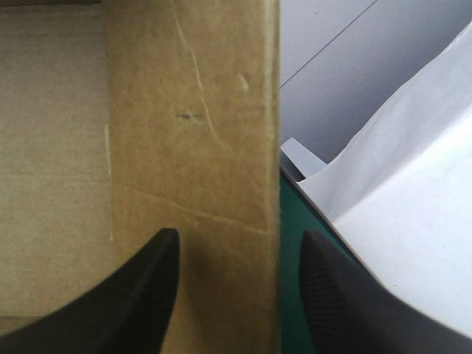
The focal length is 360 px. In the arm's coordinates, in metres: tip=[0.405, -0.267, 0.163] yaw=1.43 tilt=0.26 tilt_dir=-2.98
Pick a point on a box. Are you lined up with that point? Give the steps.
Box: at (199, 133)
Going straight down, the gripper lands at: (239, 255)
Error right in the image ≈ -0.014 m
Error up in the image ≈ 0.040 m
Image right, in the arm's axes = (cos(yaw), sin(yaw)) = (cos(1.43), sin(1.43)) = (0.140, 0.990)
Image up, in the arm's axes = (-sin(yaw), cos(yaw)) = (-0.990, 0.140)
Move = error right * image right + error up * image up = -0.014 * (0.140, 0.990) + 0.040 * (-0.990, 0.140) = (-0.042, -0.008) m
New position = tip + move = (0.405, -0.267) + (-0.042, -0.008) = (0.363, -0.275) m
Length of the move = sqrt((-0.042)^2 + (-0.008)^2) = 0.043 m
Lined up (within 0.02 m)? 0.043 >= 0.02, so no
